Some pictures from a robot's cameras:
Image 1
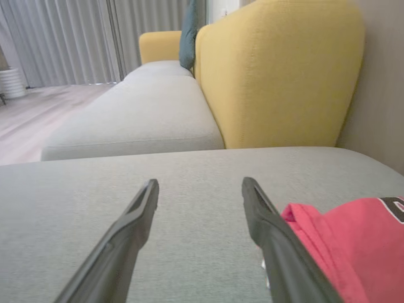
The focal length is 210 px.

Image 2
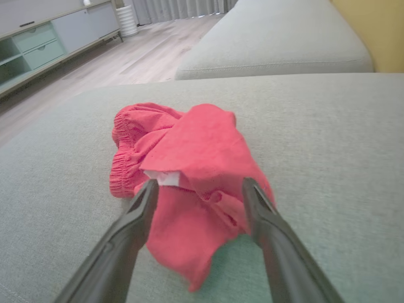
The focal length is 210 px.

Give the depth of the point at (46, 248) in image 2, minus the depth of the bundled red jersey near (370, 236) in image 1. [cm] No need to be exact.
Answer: 4
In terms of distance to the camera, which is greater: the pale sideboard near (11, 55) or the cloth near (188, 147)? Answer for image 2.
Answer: pale sideboard
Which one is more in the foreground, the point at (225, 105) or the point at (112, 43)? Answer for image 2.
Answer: point at (225, 105)
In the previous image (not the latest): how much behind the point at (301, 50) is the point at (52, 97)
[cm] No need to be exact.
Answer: 222
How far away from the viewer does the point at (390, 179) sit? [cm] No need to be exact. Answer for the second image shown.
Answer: 19
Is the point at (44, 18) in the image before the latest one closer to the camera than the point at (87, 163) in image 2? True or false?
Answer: false
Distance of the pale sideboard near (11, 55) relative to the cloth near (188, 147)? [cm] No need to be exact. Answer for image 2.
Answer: 251
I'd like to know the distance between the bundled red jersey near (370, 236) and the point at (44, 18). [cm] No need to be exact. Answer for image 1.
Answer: 438
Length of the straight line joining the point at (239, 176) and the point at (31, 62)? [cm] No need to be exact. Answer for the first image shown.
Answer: 437
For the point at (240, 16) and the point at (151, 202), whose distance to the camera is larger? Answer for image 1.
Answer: point at (240, 16)
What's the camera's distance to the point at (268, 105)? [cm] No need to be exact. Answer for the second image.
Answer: 32
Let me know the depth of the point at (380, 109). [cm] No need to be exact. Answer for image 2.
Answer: 27
